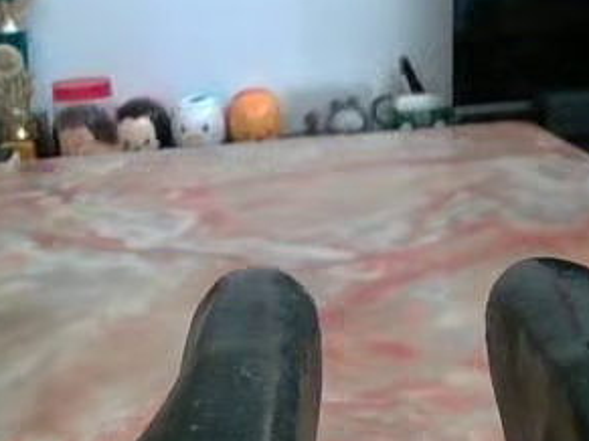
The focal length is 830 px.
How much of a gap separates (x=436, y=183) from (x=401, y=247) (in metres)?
0.168

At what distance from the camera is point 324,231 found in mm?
627

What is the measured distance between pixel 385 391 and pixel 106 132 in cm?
118.7

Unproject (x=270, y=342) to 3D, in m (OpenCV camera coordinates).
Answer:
(-0.002, 0.012, 0.082)

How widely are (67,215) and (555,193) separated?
41.3cm

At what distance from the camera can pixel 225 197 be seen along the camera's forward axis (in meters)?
0.735

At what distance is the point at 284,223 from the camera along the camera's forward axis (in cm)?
65.5

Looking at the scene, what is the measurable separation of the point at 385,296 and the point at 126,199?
325 mm

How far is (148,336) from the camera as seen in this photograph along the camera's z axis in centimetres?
47.6

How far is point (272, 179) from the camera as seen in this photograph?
31.02 inches

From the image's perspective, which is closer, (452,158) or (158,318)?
(158,318)

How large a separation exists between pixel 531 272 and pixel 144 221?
1.983ft

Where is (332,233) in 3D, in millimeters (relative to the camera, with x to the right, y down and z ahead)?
(30, 11, 626)

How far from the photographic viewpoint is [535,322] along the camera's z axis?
0.089 meters

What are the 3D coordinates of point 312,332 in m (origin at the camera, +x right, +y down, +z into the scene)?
(0.002, 0.013, 0.091)

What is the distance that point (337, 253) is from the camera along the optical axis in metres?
0.582

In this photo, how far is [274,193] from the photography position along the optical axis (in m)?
0.740

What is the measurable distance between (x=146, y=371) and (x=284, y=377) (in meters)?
0.373

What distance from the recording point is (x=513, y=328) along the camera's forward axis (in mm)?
96
